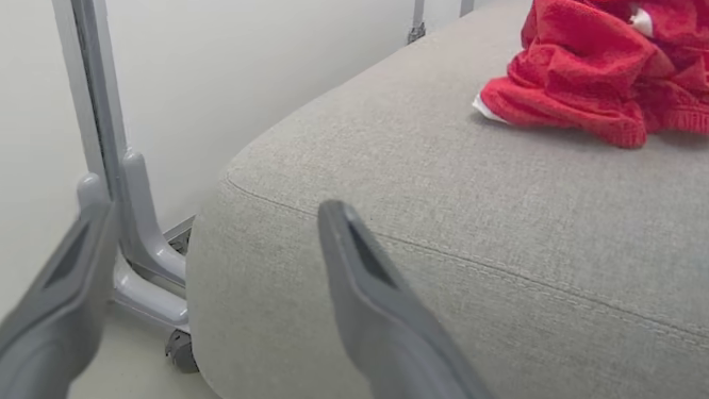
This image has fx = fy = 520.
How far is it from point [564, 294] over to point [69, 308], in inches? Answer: about 11.9 inches
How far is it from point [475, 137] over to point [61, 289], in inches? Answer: about 15.6 inches
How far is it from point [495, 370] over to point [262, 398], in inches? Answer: about 8.6 inches
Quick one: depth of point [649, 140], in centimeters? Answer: about 42.5 centimeters
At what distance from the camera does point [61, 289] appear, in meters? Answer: about 0.075 meters
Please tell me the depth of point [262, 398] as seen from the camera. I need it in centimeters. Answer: about 46.3 centimeters
